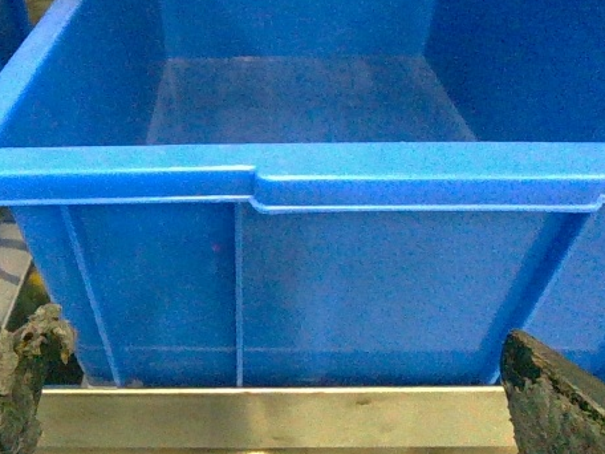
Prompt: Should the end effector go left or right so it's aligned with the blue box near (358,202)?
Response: Right.

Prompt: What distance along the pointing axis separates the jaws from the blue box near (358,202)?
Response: 0.081 meters.

